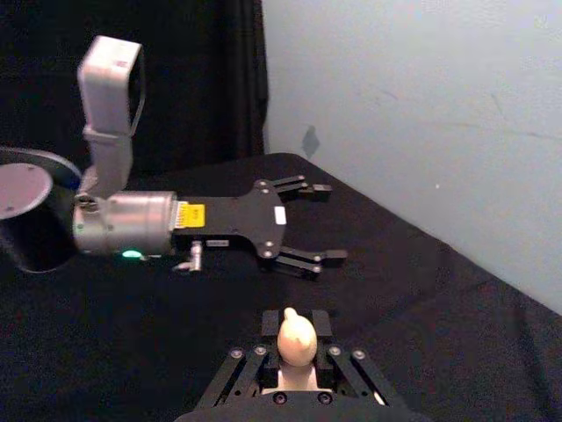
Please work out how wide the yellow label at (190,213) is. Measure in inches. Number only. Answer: 0.9
